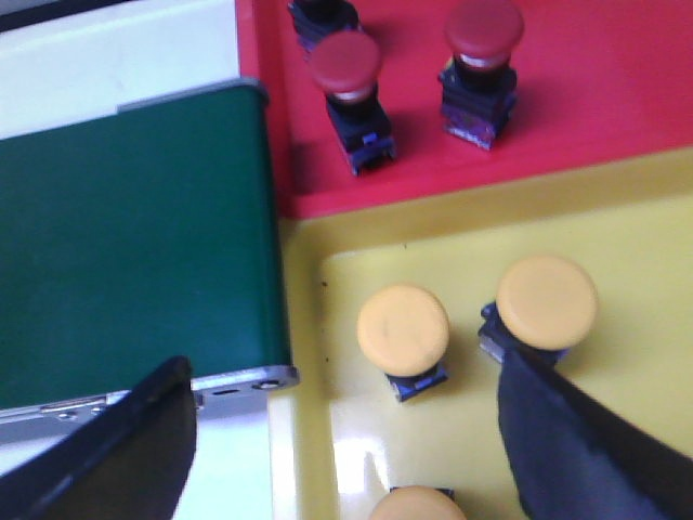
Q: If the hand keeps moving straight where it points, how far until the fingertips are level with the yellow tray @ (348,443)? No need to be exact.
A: 5 inches.
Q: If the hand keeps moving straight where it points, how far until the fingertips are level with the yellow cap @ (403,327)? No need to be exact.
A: 4 inches.
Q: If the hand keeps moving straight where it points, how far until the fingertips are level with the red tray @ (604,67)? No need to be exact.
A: 10 inches.
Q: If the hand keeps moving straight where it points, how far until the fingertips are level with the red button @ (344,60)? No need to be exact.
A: 7 inches.
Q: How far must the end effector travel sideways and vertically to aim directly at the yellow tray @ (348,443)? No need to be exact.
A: Left 0 inches / down 5 inches.
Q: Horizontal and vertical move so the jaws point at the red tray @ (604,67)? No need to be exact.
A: Right 6 inches / up 2 inches.
